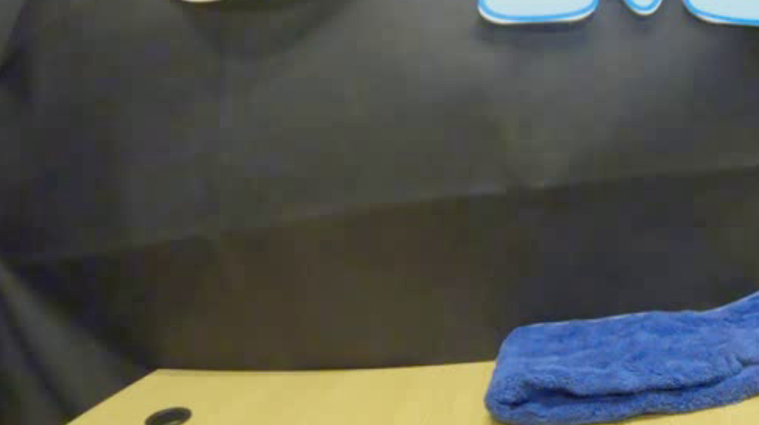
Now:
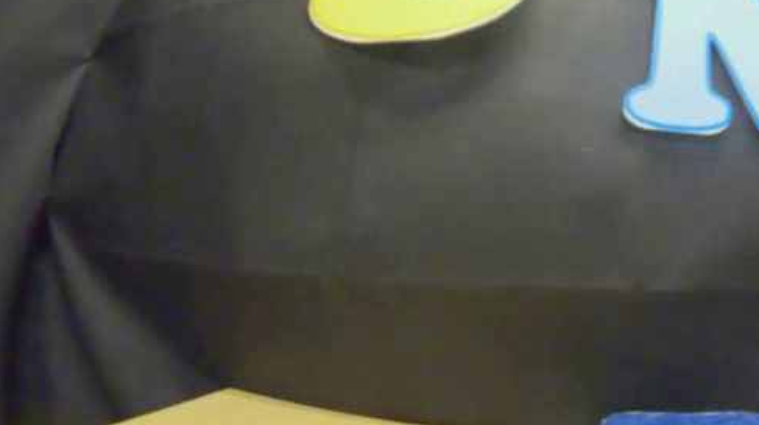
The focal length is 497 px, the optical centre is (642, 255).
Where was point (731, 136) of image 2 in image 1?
[601, 19]
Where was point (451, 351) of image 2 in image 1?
[342, 287]
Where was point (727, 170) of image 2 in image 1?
[600, 55]
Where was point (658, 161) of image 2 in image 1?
[524, 55]
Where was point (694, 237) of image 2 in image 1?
[571, 131]
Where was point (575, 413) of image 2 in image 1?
[483, 335]
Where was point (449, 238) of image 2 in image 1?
[321, 172]
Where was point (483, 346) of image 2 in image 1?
[372, 277]
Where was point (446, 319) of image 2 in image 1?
[332, 255]
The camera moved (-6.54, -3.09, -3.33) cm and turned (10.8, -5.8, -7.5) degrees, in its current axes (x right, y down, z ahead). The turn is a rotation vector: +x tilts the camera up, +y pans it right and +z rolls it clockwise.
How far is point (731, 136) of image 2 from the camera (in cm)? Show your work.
Same point in image 1: (601, 19)
Lens distortion: too large to triangulate
Estimated depth: about 55.4 cm
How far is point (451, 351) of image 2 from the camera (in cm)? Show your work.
Same point in image 1: (342, 287)
Lens distortion: too large to triangulate
Estimated depth: about 49.9 cm
